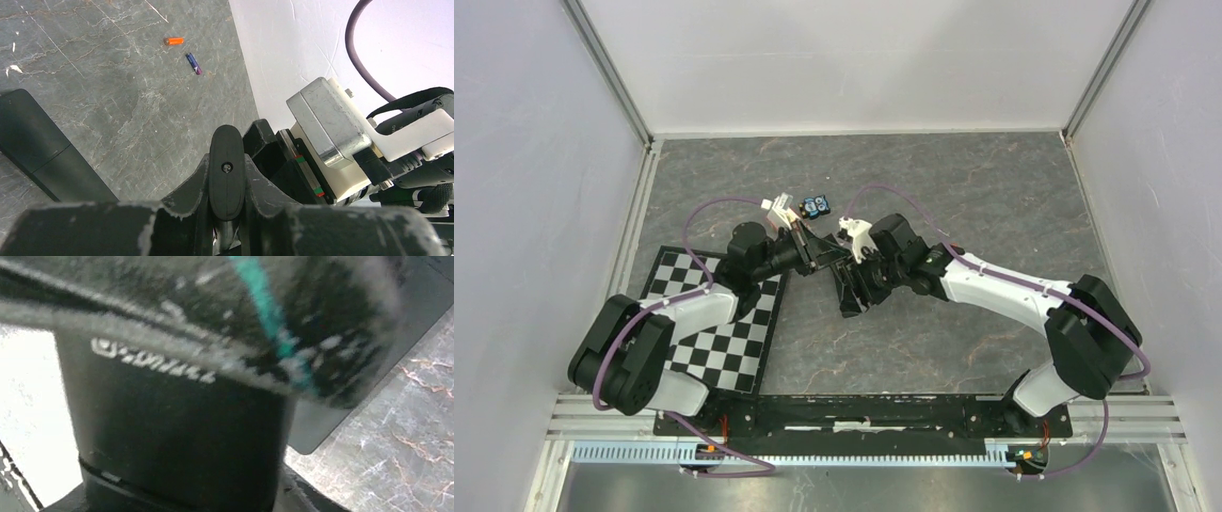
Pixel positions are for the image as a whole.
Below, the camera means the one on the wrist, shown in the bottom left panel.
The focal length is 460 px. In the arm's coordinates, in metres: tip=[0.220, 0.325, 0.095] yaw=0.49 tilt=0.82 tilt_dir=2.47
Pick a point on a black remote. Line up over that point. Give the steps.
Black remote: pixel (177, 427)
Spot straight below the gripper: (263, 427)
Gap right in the picture ≈ 0.028 m (measured parallel to the ground, though from here the point appears left of the landing spot)
Gap up in the picture ≈ 0.028 m
Picture right, in the arm's axes = (cos(yaw), sin(yaw)) = (cos(0.49), sin(0.49)) = (0.882, 0.471)
Picture up, in the arm's axes = (-sin(yaw), cos(yaw)) = (-0.471, 0.882)
Move = gap right × picture right + gap up × picture up = 0.028 × (0.882, 0.471) + 0.028 × (-0.471, 0.882) = (0.012, 0.038) m
Goal = tip + move = (0.220, 0.325) + (0.012, 0.038) = (0.232, 0.363) m
Length of the move = √(0.012² + 0.038²) = 0.040 m
Lined up before the move (within 0.02 m)? 0.040 ≥ 0.02, so no
